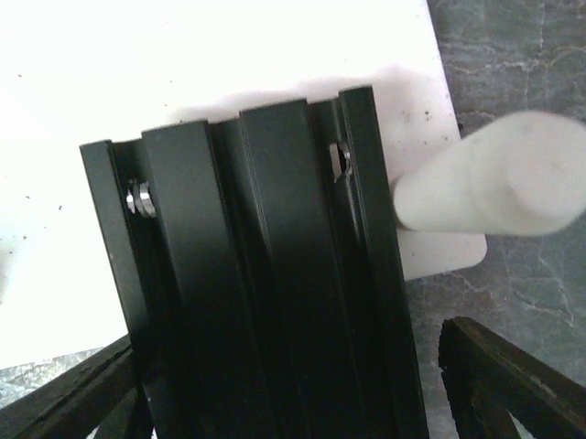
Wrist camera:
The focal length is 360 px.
Please tell me the depth of the surface at 128,84 as seen from the camera.

9.4 cm.

Say which is more distant from the camera: the surface at 371,262 or the surface at 60,47.

The surface at 60,47.

camera to the surface at 379,74 distance pls

9.2 cm.

Is it the case that the surface at 51,190 lies farther from the camera than the surface at 341,262?

Yes.

Kindly provide the distance between the surface at 341,262 and the surface at 286,87.

4.9 cm.

What depth does the camera see the surface at 286,87 at?

9.3 cm.

Report the point-to-point distance between the surface at 60,47 and the surface at 371,262.

9.8 cm.

